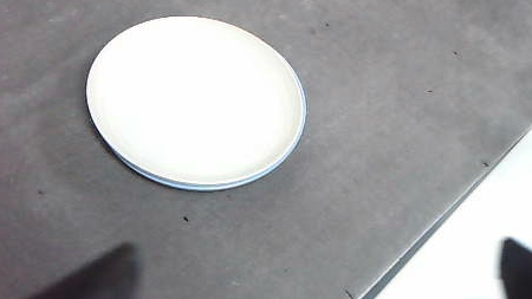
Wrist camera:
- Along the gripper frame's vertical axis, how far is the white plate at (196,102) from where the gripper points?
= Down: 94 mm
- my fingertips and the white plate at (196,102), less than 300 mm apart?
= No
